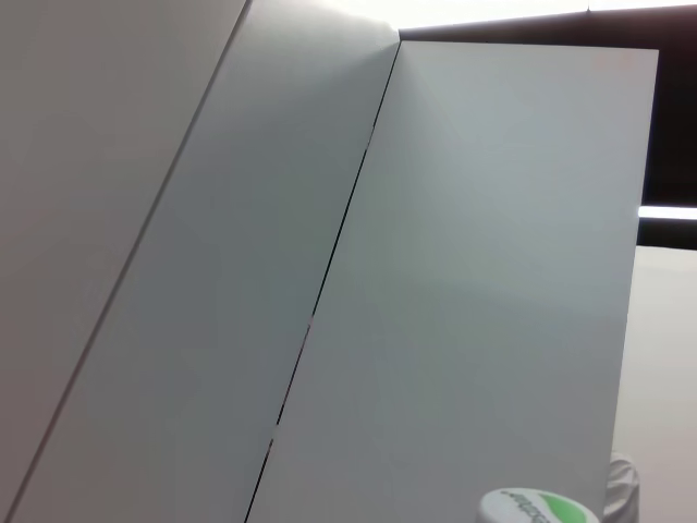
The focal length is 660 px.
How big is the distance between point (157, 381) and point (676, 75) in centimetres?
363.5

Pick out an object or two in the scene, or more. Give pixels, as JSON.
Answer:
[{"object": "cap", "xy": [534, 507]}]

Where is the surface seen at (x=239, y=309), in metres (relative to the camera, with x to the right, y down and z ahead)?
(-0.109, 0.049, 0.711)

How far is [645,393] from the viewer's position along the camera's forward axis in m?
2.70

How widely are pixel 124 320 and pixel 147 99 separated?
6.95 inches

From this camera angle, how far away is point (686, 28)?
318.4 centimetres

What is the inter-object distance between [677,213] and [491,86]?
370.5 centimetres

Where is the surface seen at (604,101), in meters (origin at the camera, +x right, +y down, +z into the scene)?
(0.382, -0.235, 0.968)

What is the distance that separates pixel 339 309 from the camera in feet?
3.02

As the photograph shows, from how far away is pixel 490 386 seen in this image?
2.662ft

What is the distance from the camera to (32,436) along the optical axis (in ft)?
1.51

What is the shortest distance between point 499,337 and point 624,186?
271 millimetres

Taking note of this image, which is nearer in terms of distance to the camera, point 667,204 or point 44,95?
point 44,95

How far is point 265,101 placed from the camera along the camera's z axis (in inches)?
27.70

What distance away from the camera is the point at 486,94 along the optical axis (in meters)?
1.03

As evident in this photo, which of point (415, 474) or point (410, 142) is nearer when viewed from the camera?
point (415, 474)

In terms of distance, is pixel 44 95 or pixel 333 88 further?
pixel 333 88

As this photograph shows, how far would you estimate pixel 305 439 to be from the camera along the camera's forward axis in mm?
843
